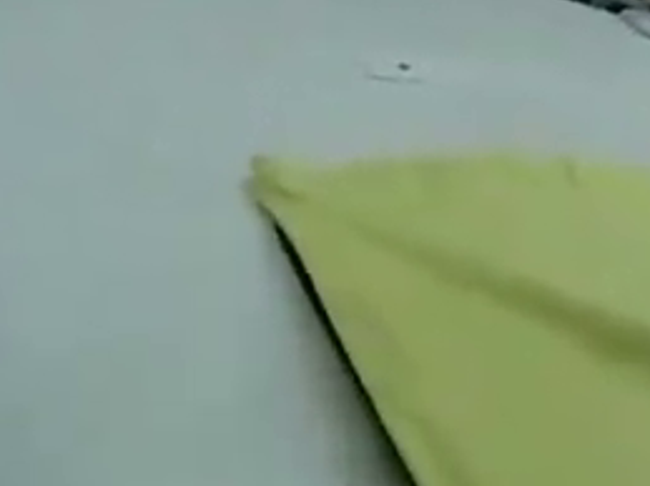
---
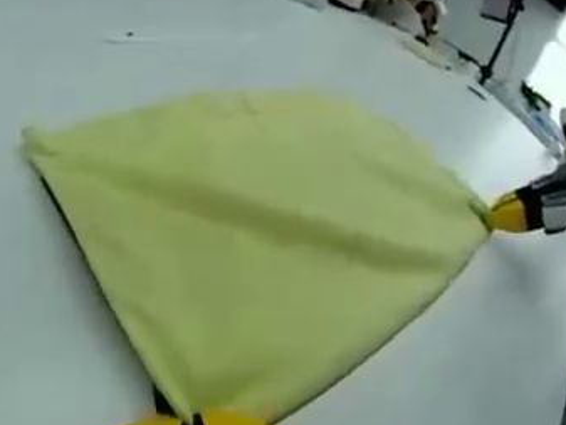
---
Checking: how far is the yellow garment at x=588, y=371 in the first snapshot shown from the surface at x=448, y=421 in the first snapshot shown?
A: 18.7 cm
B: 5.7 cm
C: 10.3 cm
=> B: 5.7 cm
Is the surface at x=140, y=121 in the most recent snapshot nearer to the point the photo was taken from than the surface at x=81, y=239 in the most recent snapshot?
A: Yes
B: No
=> B: No
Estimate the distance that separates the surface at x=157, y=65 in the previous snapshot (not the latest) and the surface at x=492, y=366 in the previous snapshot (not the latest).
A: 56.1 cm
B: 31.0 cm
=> B: 31.0 cm
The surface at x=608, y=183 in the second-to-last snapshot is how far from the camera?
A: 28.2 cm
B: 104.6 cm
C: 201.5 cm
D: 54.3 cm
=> A: 28.2 cm
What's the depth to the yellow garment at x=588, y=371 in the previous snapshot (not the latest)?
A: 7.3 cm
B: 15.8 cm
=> B: 15.8 cm
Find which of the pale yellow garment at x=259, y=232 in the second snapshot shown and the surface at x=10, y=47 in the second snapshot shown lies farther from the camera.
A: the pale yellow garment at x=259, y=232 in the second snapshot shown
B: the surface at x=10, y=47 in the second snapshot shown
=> B: the surface at x=10, y=47 in the second snapshot shown
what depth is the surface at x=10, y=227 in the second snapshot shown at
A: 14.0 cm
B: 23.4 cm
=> A: 14.0 cm
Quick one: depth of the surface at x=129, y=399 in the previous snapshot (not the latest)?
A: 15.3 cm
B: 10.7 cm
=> A: 15.3 cm
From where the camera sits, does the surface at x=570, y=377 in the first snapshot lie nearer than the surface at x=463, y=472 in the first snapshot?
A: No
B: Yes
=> A: No
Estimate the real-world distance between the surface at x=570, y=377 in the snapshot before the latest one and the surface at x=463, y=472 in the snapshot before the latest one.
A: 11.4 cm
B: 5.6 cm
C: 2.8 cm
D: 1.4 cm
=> B: 5.6 cm
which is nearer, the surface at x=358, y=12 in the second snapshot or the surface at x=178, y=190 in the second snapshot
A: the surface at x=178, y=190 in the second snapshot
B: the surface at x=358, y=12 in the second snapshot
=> A: the surface at x=178, y=190 in the second snapshot
